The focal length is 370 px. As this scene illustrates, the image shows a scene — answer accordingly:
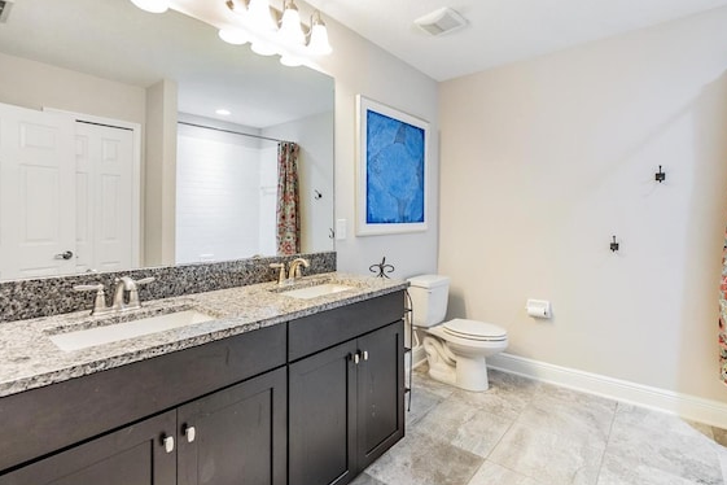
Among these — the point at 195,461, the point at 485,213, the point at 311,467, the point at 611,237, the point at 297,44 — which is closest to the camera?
the point at 195,461

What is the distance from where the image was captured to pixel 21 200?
1.20m

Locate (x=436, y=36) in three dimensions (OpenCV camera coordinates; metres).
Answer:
(0.47, -1.33, 2.34)

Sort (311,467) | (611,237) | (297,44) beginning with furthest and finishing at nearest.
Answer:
(611,237), (297,44), (311,467)

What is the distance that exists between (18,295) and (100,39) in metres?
0.93

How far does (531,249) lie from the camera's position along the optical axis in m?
2.71

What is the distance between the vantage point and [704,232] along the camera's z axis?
2.09 m

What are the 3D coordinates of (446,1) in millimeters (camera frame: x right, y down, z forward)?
(460, -1328, 1996)

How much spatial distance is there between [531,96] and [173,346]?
2756 mm

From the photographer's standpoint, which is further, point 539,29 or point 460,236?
point 460,236

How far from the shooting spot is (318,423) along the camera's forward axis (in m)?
1.45

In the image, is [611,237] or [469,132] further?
[469,132]

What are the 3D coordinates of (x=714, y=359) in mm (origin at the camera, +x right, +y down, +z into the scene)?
(2005, 667, 2089)

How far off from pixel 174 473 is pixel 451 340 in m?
1.83

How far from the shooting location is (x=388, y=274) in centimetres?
262

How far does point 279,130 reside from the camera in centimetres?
200

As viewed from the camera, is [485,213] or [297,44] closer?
[297,44]

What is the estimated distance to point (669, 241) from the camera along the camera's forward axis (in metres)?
2.20

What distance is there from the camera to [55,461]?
2.75 feet

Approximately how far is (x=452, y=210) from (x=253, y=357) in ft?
7.46

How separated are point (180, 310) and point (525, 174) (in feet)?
7.92

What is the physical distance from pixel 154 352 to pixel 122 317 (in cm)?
40

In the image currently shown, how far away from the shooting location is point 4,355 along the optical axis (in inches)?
35.0
